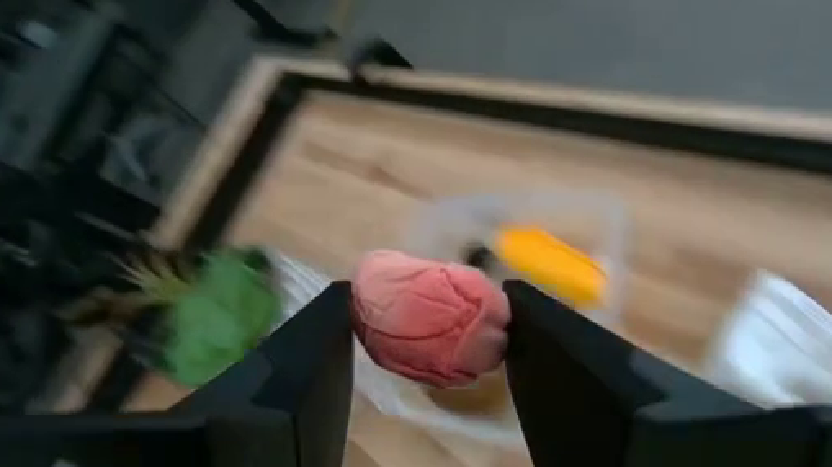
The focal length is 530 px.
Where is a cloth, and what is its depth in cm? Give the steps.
Position in the image: (430, 307)
Edges: (416, 380), (439, 263)
Size in pixels = sqrt((439 - 416)^2 + (380 - 263)^2) = 119 px
Real size: about 2.2 cm
Depth = focal length * real size / size in pixels = 530 * 2.2 / 119 = 9.8 cm
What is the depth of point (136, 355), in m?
0.671
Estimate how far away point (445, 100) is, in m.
0.561
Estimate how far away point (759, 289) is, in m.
0.305
